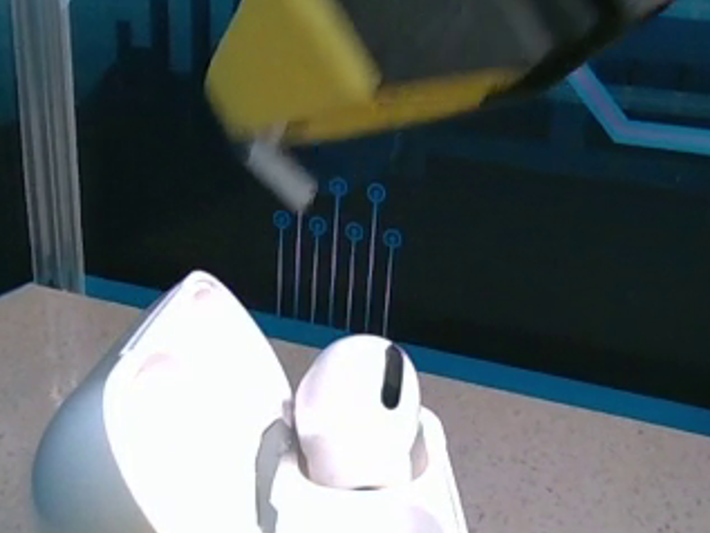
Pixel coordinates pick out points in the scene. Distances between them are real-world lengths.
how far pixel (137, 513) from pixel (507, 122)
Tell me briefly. Just about 68.0 cm.
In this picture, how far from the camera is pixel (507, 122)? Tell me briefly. Maybe 71.3 cm.
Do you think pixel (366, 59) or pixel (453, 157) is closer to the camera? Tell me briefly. pixel (366, 59)
